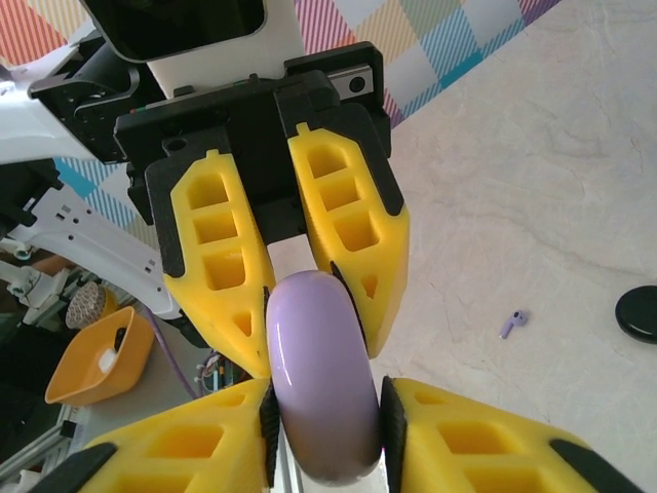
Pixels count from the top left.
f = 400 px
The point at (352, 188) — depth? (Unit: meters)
Roughly 0.113 m from the viewpoint.
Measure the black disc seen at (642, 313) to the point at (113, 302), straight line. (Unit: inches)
I'd say 38.9 in.
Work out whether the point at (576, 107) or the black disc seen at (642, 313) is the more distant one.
The point at (576, 107) lies farther out.
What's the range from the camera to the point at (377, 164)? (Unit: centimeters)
Its depth is about 11.3 cm.
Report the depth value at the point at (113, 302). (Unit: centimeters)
Depth: 95.4 cm.
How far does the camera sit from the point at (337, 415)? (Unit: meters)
The point at (337, 415) sits about 0.076 m away.
